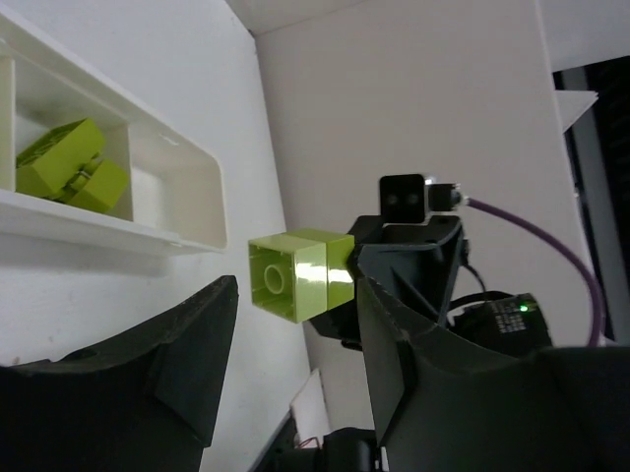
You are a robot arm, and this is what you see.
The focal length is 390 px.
If the lime-green lego at (53,159) were pushed a little toward the left edge of the frame, would it get farther from the centre? yes
Reading the image line by line, starting at the top like a page of text, which of the small green brick at (287,265) or the lime-green lego at (53,159) comes later? the small green brick
Placing cropped thumbnails of the lime-green lego at (53,159) and the small green brick at (287,265) side by side in their original left-to-right order, which would be at the left end, the small green brick at (287,265) or the lime-green lego at (53,159)? the lime-green lego
With a gradient filter shading the lower part of the frame, which of the small green brick at (287,265) or the lime-green lego at (53,159) receives heavier shading? the small green brick
